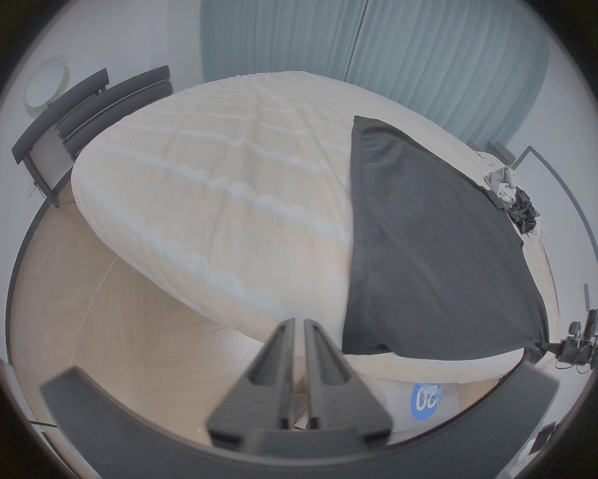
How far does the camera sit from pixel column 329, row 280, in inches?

4.6

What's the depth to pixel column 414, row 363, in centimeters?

10.5

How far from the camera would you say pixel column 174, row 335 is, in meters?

0.412

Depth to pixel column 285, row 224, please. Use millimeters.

134

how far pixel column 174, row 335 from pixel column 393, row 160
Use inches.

29.5

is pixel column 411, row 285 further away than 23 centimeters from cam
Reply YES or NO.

NO

